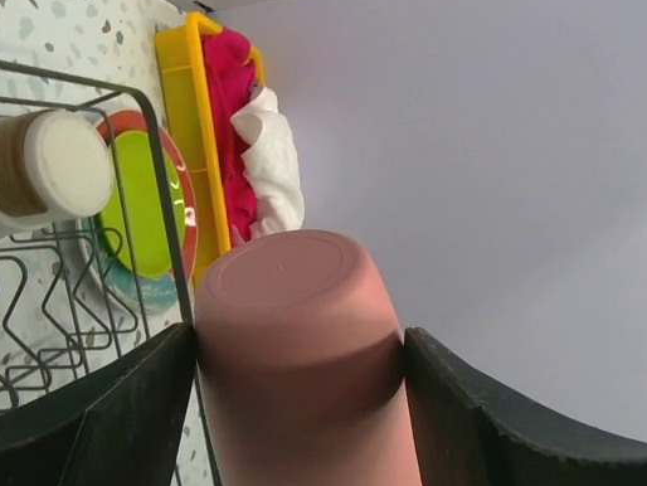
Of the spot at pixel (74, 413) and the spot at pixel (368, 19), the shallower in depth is the spot at pixel (74, 413).
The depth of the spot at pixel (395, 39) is 780mm.
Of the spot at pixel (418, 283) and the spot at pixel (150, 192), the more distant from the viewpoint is the spot at pixel (418, 283).
